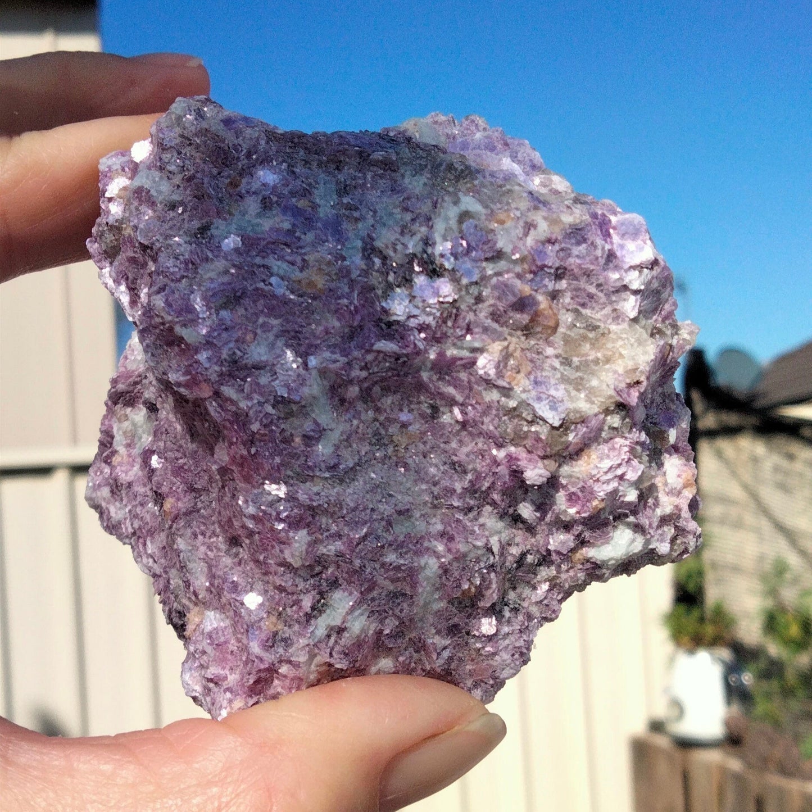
**Question:** The green plant at (700, 625) — depth? Answer in centimeters. Return JSON.
**Answer:** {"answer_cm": 275}

**Question:** Straight-line distance, the green plant at (700, 625) to the white planter pot at (697, 698)? Answer in centimeters. Return JSON.
**Answer:** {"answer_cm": 20}

**Question:** Of the spot at (808, 627) and the spot at (508, 330), which sits deeper in the scene? Return JSON.
**Answer:** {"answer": "spot at (808, 627)"}

**Question:** Give me the range from the camera to the white planter pot at (697, 698). Answer in centimeters. Return JSON.
**Answer:** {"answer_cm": 260}

